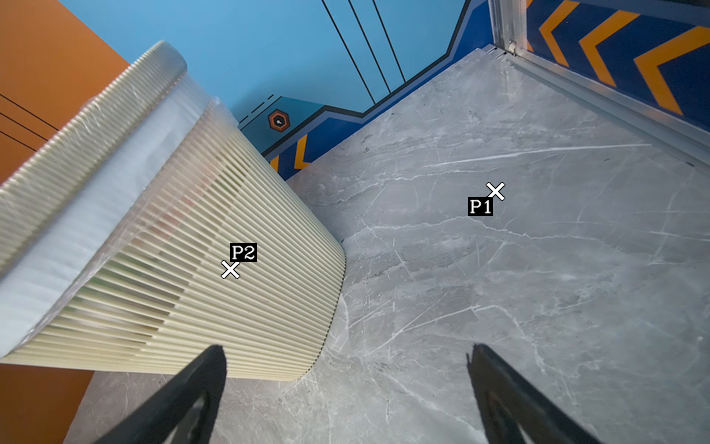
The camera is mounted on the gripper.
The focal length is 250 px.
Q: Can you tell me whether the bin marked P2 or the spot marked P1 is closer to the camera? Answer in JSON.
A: {"value": "bin marked P2"}
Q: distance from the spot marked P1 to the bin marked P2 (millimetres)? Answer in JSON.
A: {"value_mm": 310}
